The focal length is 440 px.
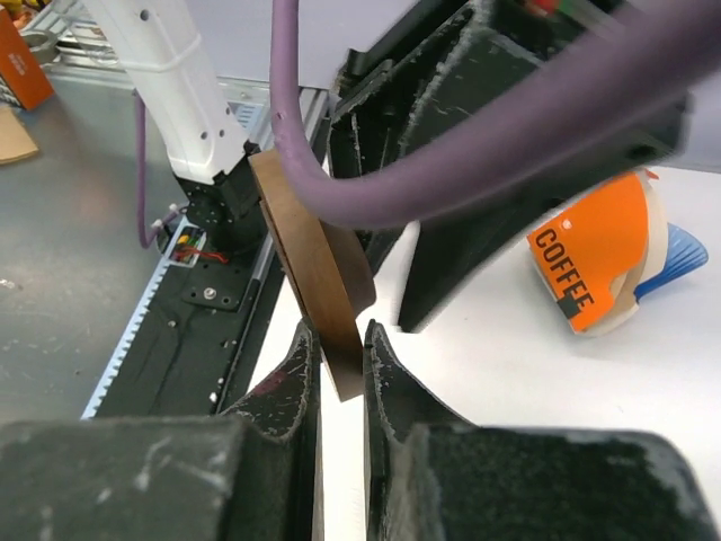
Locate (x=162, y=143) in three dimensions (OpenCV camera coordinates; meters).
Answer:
(-0.294, -0.194, 0.652)

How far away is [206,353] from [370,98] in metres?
0.398

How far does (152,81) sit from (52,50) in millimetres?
579

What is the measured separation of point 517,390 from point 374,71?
1.290ft

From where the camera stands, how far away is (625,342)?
1.592ft

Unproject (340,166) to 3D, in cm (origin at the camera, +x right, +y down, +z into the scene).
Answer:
(-0.8, -4.5, 18.3)

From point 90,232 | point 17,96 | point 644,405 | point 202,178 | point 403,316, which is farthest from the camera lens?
point 17,96

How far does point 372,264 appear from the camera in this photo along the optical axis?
16.2 centimetres

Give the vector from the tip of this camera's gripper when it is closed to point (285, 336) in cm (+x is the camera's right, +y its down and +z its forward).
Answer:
(-8.0, 4.9, 34.5)

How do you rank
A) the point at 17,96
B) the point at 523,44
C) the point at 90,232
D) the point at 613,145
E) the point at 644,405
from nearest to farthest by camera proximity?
the point at 523,44 < the point at 613,145 < the point at 644,405 < the point at 90,232 < the point at 17,96

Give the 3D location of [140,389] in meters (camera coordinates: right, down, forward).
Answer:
(-0.231, 0.121, 0.459)

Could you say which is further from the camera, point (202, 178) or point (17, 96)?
point (17, 96)

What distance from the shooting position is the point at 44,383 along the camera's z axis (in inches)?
18.33

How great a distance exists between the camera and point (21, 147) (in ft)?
2.068

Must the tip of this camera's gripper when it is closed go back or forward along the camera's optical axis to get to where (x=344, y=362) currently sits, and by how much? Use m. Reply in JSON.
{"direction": "back", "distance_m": 0.042}

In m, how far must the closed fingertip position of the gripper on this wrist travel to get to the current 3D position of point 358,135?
0.074

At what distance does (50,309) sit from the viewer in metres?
0.510

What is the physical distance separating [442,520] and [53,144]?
801mm

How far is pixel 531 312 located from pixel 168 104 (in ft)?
1.394

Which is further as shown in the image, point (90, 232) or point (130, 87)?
point (130, 87)

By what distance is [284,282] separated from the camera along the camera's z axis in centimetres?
53.1

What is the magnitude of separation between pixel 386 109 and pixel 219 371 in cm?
38.9

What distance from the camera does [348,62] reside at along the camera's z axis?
0.170 m

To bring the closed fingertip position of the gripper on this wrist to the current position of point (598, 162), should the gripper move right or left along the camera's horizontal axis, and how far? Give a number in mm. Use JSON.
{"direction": "right", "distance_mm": 76}

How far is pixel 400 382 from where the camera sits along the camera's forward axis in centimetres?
9.4

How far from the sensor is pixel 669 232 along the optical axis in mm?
473

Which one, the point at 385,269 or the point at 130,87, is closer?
the point at 385,269
